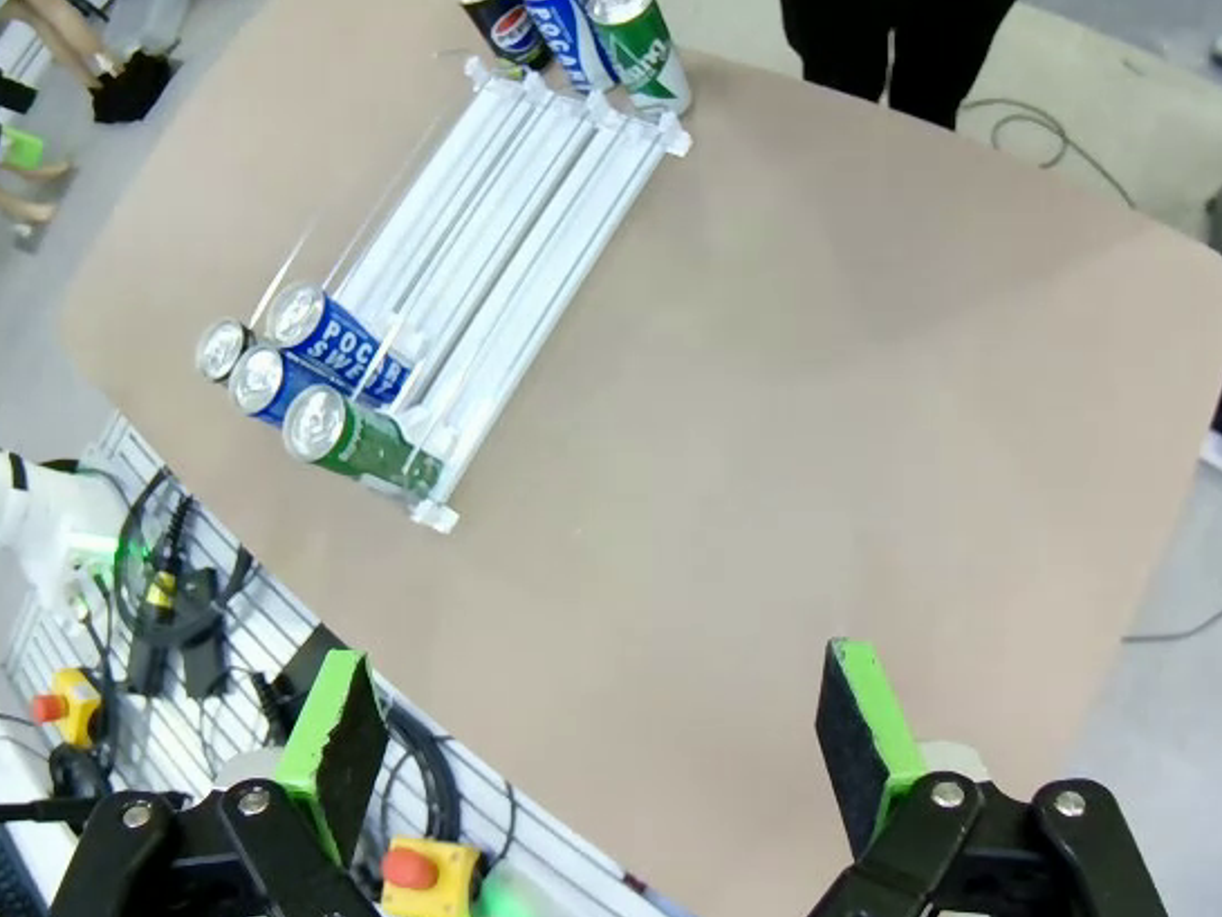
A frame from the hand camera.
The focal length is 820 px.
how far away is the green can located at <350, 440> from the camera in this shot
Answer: ~52 cm
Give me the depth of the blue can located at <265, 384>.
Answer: ~54 cm
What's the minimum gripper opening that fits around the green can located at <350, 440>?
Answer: ~5 cm
